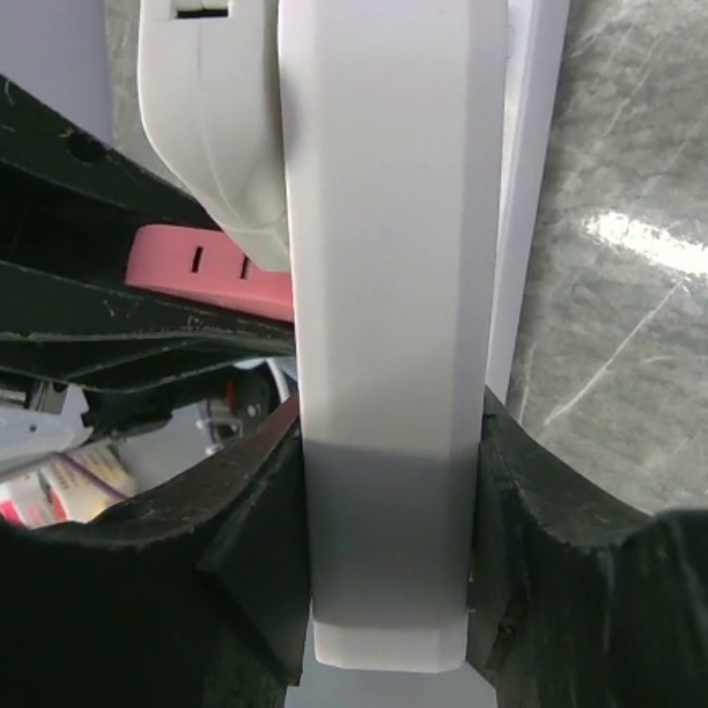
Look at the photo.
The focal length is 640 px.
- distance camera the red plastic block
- 168 millimeters or so.
